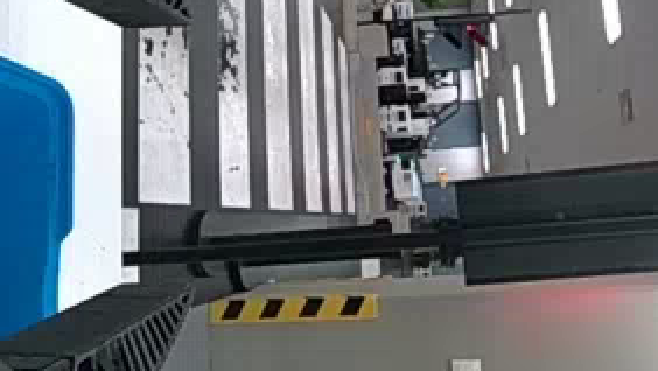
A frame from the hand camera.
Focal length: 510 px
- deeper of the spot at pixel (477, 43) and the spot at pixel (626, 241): the spot at pixel (477, 43)
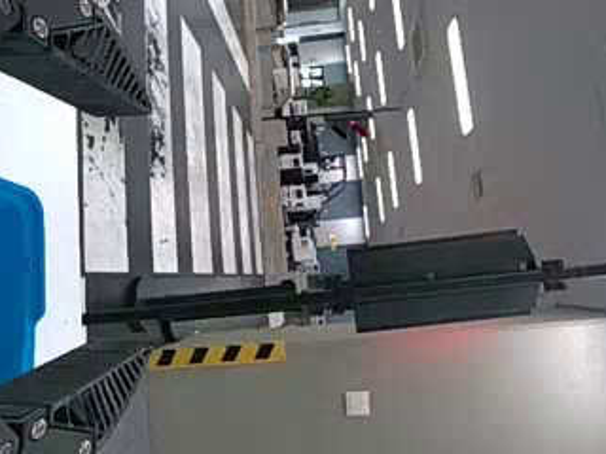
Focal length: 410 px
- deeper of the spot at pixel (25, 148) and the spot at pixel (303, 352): the spot at pixel (303, 352)
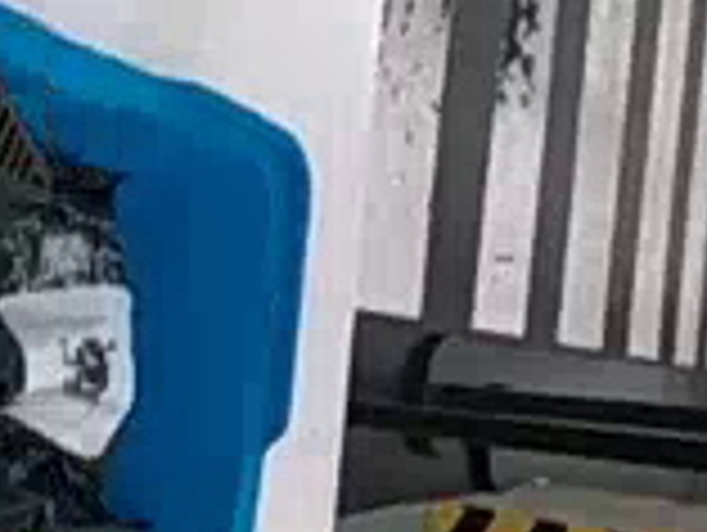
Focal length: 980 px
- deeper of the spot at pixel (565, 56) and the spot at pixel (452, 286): the spot at pixel (565, 56)
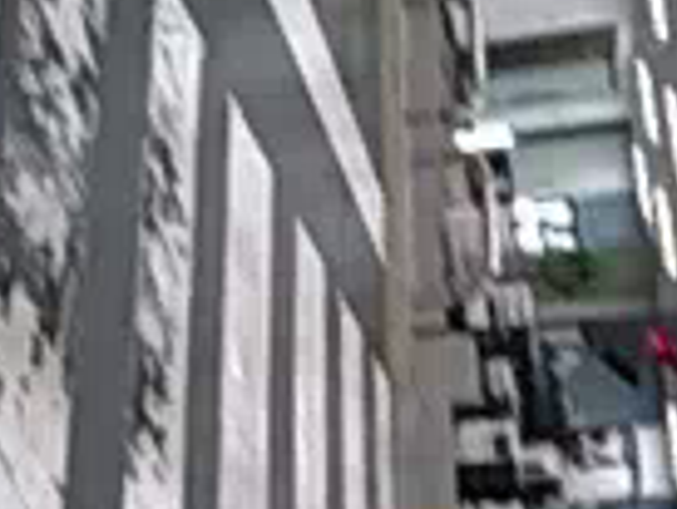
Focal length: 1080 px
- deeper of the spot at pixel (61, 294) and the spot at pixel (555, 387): the spot at pixel (555, 387)
